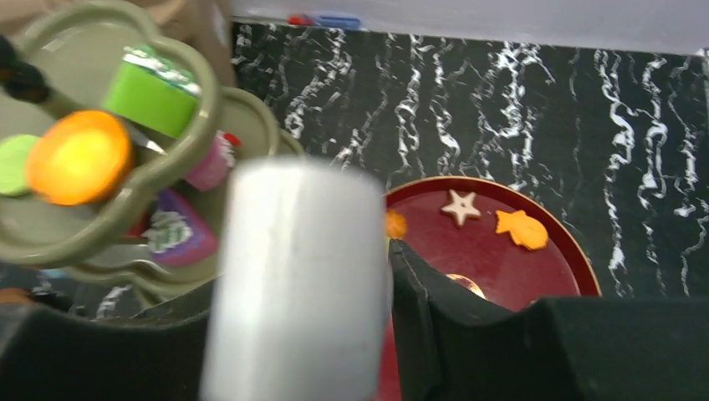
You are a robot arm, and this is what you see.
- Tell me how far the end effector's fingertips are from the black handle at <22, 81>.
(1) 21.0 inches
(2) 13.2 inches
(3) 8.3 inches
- (3)
